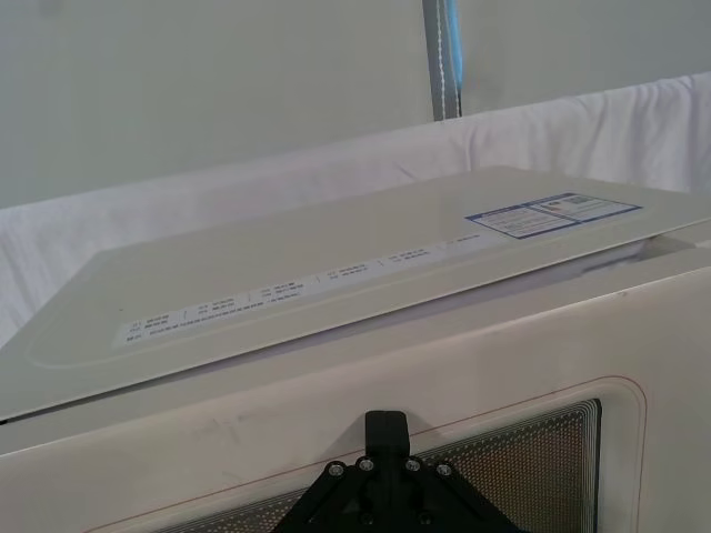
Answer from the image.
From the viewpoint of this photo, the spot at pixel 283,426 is 17.2 cm away.
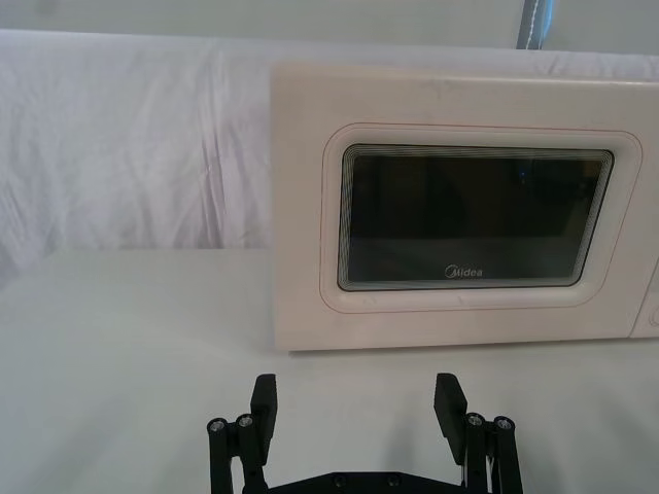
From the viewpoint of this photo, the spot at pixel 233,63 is 59.9 cm away.
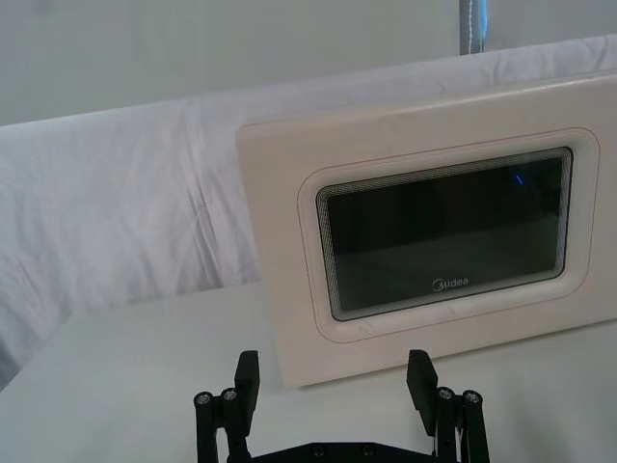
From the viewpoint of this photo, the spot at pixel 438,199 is 32.2 cm away.
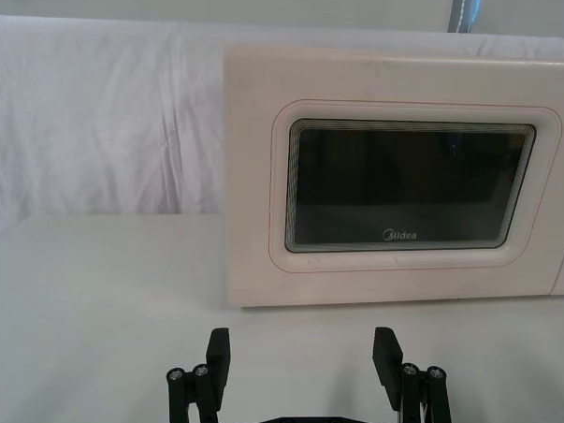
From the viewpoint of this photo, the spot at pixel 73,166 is 63.8 cm away.
